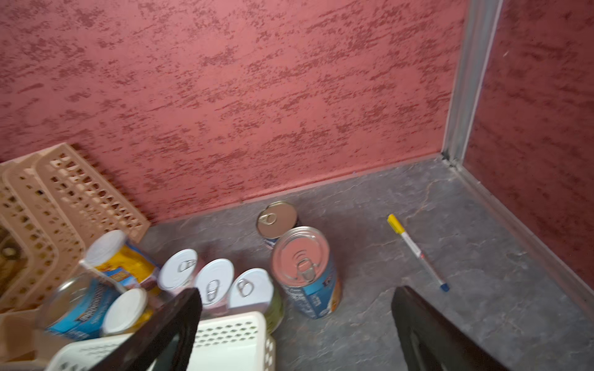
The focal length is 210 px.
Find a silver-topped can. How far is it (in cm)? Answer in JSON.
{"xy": [277, 219], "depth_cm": 35.3}
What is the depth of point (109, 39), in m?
0.373
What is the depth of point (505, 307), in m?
0.273
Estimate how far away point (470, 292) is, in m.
0.295
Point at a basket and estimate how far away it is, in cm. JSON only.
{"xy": [234, 344], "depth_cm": 32.8}
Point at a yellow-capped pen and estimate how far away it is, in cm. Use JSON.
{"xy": [393, 220], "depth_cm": 39.7}
